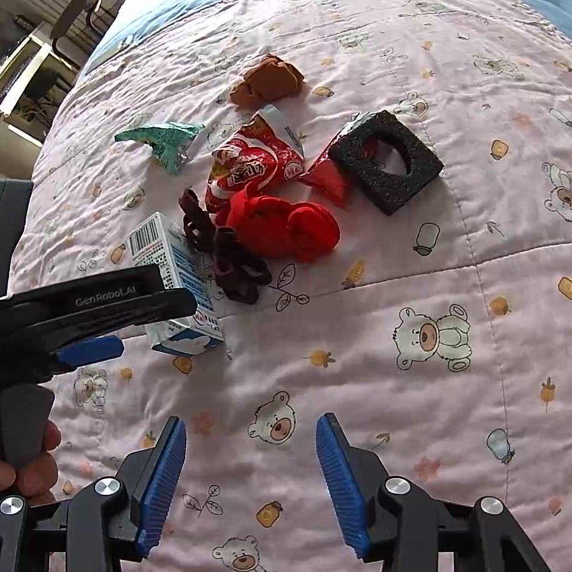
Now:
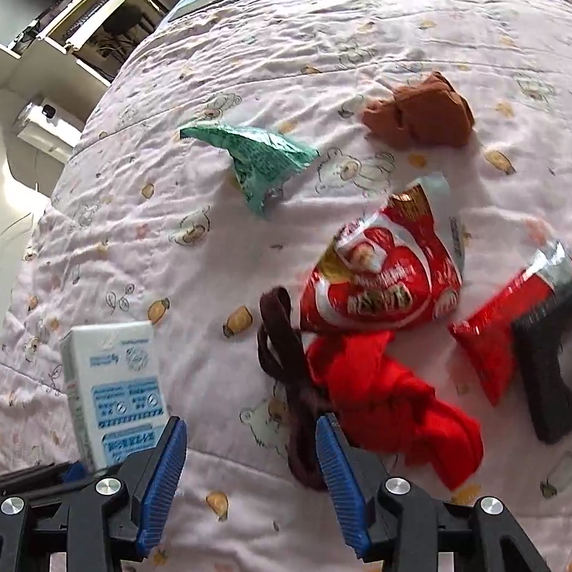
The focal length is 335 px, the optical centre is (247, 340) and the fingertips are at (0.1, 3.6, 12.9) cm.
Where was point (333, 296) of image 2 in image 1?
[219, 183]
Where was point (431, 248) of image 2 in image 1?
[276, 145]
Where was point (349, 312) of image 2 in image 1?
[230, 186]
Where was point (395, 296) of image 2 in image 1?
[251, 166]
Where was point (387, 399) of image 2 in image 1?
[258, 211]
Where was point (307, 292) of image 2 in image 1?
[207, 192]
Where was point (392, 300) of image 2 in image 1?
[251, 169]
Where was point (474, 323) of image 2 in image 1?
[312, 169]
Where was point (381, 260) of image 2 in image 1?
[238, 151]
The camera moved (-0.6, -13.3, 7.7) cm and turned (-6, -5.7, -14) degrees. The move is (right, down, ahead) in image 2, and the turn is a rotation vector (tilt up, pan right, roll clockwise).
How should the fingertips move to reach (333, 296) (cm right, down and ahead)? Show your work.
In image 1: (219, 183)
Lens distortion: too large to triangulate
Depth ~ 16.4 cm
Right of the camera = (x - centre x) * depth / focal length = (333 - 247) * 16.4 / 335 = 4.2 cm
Down from the camera = (y - centre y) * depth / focal length = (296 - 340) * 16.4 / 335 = -2.2 cm
From the fingertips = (right, down, depth) - fingertips = (4.2, -2.2, 16.4) - (0.1, 3.6, 12.9) = (4.1, -5.8, 3.5) cm
Would closing now pinch that exact spot? no
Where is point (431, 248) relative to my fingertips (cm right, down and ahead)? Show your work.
In image 1: (276, 145)
Lens distortion: too large to triangulate
Depth ~ 15.5 cm
Right of the camera ~ 9.9 cm
Down from the camera ~ -4.9 cm
From the fingertips = (right, down, depth) - fingertips = (9.9, -4.9, 15.5) - (0.1, 3.6, 12.9) = (9.8, -8.5, 2.6) cm
Would closing now pinch that exact spot? no
